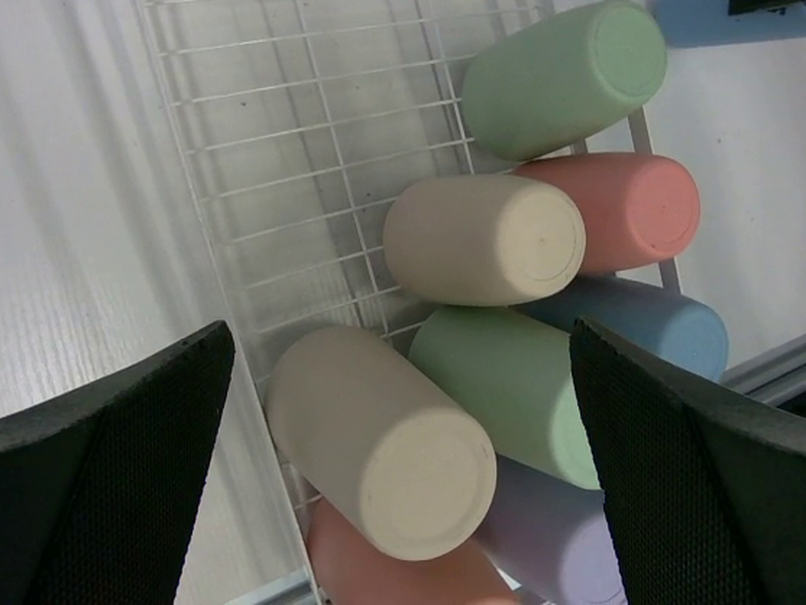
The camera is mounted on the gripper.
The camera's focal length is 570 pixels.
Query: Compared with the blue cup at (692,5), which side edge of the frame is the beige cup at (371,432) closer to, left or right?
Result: left
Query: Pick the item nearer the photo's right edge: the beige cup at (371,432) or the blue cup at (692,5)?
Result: the blue cup
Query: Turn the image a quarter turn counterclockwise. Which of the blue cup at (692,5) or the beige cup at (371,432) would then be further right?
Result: the beige cup
